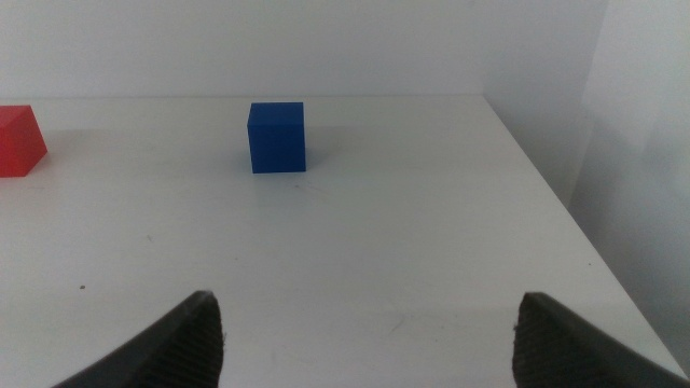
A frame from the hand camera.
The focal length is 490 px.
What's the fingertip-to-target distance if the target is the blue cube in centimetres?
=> 35.6
